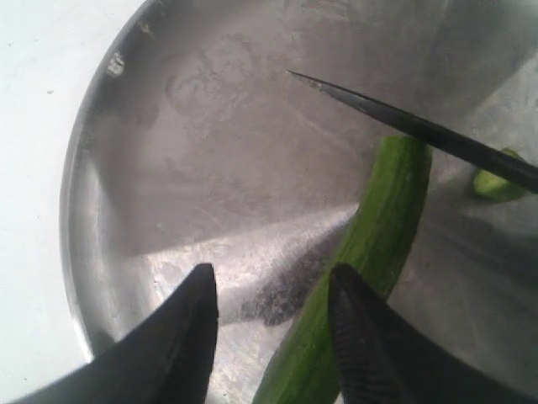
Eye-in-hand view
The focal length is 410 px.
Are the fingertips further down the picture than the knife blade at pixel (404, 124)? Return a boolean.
true

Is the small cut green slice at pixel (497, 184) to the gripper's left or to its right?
right

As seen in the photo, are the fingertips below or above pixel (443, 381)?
above

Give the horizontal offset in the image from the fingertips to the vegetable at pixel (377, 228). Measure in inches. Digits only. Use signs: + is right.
1.5

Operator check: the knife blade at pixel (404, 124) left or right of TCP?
right

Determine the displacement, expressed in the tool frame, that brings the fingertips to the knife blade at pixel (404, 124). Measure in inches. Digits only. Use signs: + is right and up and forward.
[2.2, 1.3, 2.8]

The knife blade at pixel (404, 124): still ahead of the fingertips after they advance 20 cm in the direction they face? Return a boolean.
false

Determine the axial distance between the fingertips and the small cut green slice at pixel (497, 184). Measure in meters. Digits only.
0.046

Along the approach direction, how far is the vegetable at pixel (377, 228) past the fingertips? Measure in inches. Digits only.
1.2

